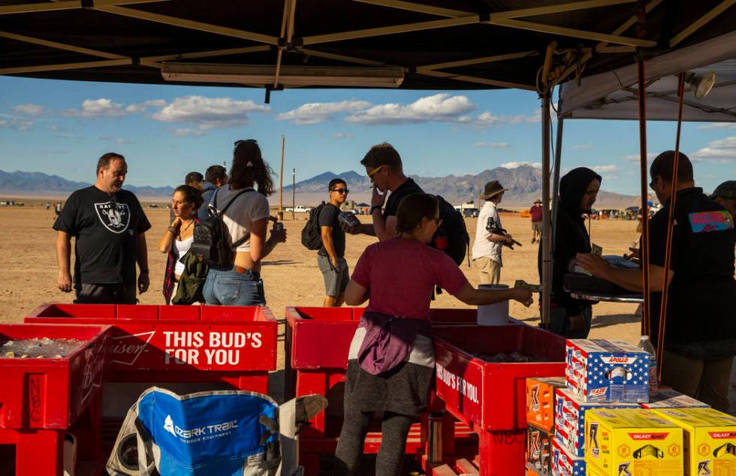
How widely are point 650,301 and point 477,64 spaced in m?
2.43

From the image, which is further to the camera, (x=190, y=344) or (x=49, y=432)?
(x=190, y=344)

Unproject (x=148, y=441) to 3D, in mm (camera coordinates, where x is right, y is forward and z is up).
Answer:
(-850, 2889, -789)

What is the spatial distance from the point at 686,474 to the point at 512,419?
2.78ft

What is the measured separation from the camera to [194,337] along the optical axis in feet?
14.2

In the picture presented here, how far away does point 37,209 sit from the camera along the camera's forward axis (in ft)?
230

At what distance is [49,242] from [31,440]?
25.1m

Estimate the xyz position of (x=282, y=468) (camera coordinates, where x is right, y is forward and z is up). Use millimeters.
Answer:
(-342, 2994, -923)

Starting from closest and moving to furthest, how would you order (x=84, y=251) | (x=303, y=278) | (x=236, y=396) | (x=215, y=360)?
(x=236, y=396) → (x=215, y=360) → (x=84, y=251) → (x=303, y=278)

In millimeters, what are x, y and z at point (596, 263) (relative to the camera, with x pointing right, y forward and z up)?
(1213, 3959, -133)

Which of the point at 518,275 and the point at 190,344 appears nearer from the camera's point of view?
the point at 190,344

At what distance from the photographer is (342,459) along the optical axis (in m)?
3.76

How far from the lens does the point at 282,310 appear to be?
11750 millimetres

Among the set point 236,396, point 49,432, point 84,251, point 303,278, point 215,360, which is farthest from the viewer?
point 303,278

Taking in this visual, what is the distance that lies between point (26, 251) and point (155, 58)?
1852cm

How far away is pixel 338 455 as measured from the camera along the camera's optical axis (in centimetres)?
378

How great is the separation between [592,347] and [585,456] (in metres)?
0.45

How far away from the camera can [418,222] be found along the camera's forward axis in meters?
3.73

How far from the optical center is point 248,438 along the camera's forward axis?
9.53 ft

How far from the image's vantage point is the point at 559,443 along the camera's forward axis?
317 cm

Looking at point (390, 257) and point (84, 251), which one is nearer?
point (390, 257)

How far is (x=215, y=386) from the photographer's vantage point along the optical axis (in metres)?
4.45

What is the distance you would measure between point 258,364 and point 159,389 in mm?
1513
